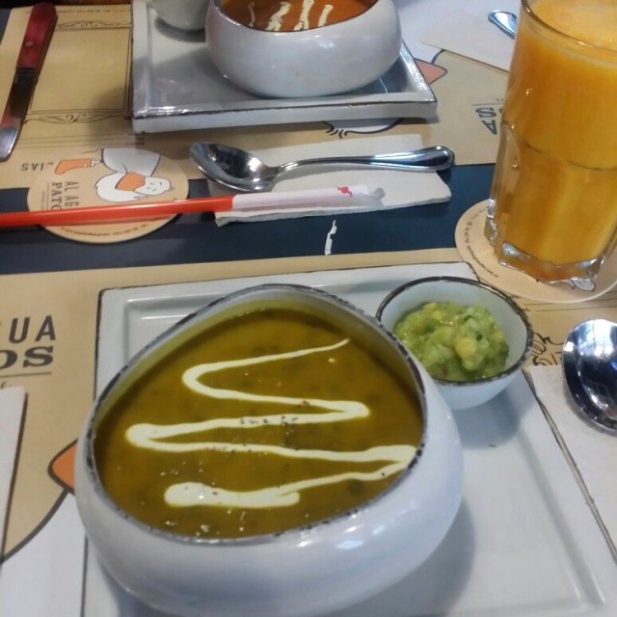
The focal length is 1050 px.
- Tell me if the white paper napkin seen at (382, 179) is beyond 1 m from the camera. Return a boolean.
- false
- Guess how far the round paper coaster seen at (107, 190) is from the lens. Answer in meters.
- 0.655 m.
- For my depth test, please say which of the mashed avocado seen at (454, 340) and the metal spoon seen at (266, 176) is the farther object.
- The metal spoon is further.
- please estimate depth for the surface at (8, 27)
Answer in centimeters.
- Depth: 83.0 cm.
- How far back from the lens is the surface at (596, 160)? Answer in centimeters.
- Its depth is about 56.4 cm.
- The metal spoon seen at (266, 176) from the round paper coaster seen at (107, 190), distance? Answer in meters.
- 0.100 m
